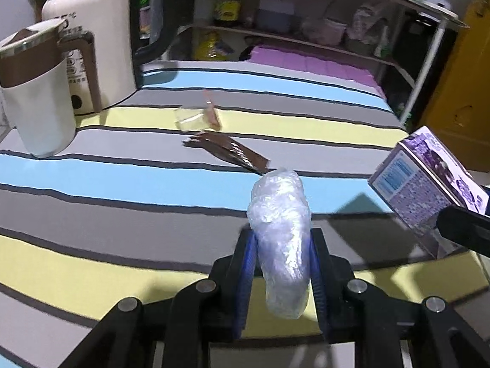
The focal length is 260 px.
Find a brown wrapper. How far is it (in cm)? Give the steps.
Location: (227, 149)
Edge pixels: (194, 135), (267, 165)
Size in pixels = sqrt((267 - 194)**2 + (165 - 135)**2) = 79 px
Actual size ~ 7.8 cm
Distance from the camera = focal length * actual size / size in pixels = 260 * 7.8 / 79 = 25.7 cm
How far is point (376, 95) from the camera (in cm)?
43.7
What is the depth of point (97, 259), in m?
0.148
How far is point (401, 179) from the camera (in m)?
0.139
